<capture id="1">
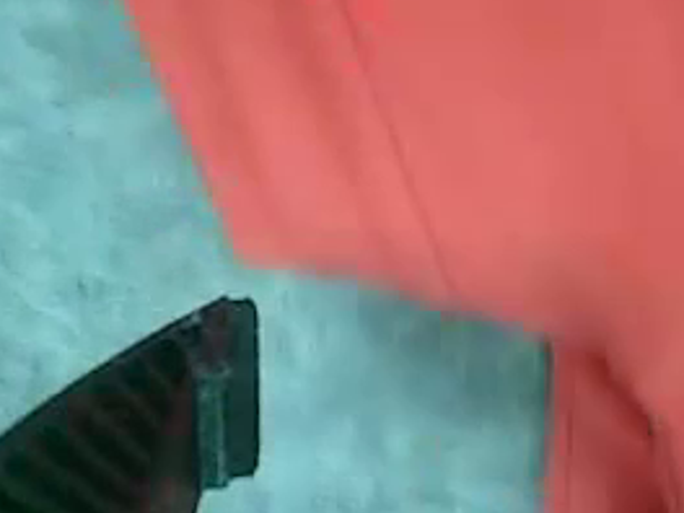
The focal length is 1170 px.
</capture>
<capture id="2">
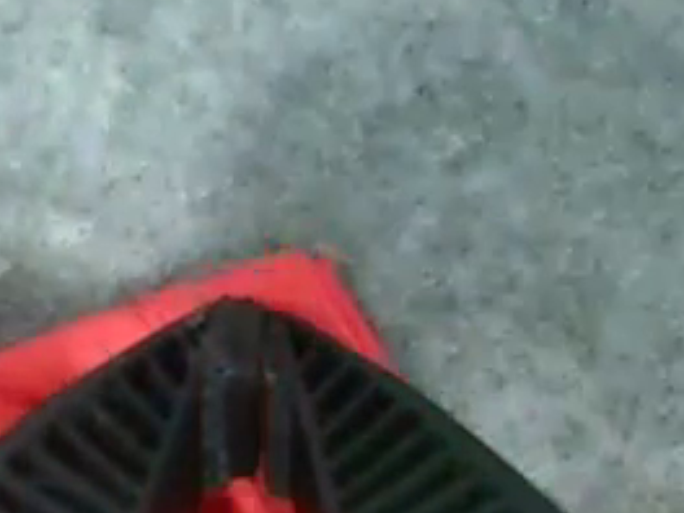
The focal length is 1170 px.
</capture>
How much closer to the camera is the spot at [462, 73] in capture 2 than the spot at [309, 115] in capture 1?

2.7 centimeters

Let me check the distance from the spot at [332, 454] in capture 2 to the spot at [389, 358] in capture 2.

Approximately 2.3 centimeters

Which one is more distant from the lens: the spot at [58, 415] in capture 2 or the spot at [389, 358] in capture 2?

The spot at [389, 358] in capture 2

